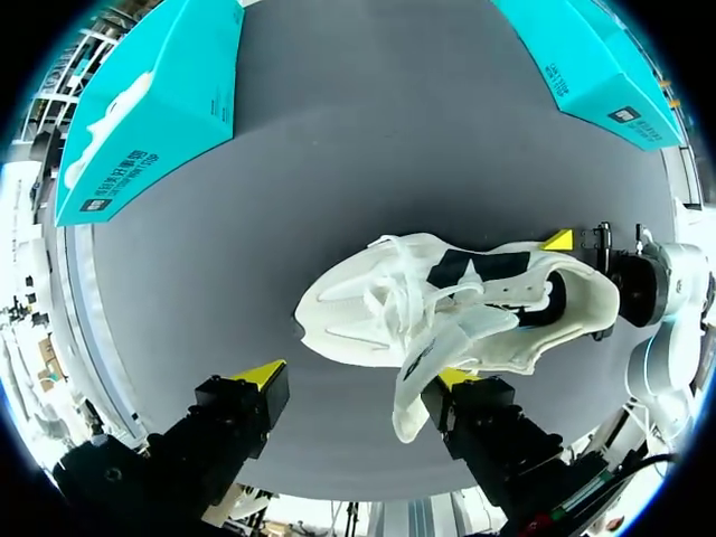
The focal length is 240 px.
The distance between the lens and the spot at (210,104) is 161 mm.
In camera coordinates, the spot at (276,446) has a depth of 297 mm.
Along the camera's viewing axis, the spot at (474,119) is 189 mm out.
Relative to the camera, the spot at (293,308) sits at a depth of 245 mm.
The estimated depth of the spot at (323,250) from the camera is 230 mm.
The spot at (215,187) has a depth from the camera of 228 mm.
